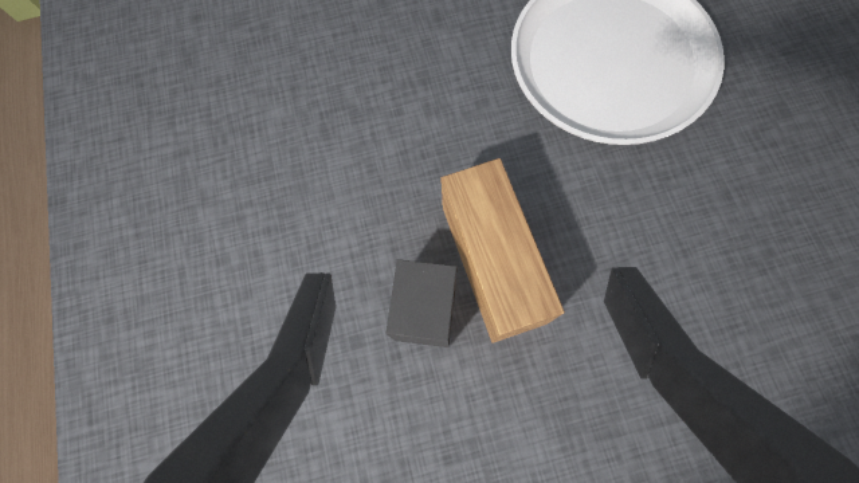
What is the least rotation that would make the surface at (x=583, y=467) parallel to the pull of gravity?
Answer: 90°.
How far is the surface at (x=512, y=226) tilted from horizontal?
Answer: 0°.
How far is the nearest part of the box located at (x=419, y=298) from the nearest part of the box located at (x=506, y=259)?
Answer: 12 millimeters.
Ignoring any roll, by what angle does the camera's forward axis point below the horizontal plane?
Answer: 73°.
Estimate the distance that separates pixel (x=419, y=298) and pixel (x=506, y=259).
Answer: 75 millimeters.
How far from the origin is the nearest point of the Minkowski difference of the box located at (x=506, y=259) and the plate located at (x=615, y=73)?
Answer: 88 millimeters.
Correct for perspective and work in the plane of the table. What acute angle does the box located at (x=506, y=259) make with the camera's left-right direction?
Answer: 72°.
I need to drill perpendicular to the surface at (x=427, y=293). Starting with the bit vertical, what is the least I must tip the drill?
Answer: 0°.
